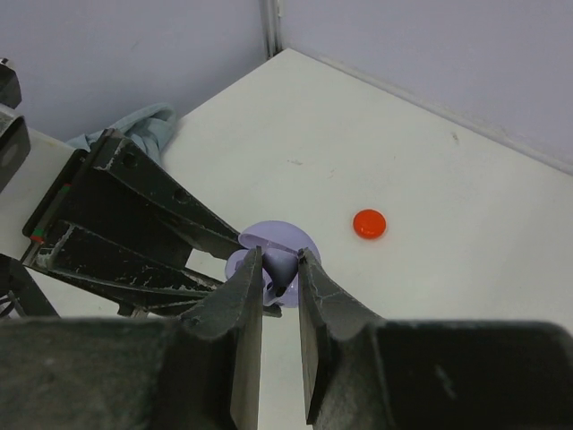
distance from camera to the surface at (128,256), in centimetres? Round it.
approximately 17 centimetres
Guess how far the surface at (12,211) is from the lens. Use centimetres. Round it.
approximately 15 centimetres
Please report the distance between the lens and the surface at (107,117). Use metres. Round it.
approximately 0.65 metres
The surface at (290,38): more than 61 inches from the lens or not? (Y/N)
N
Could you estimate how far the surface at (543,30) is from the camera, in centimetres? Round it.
approximately 48 centimetres
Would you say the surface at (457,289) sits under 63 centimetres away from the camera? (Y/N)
Y
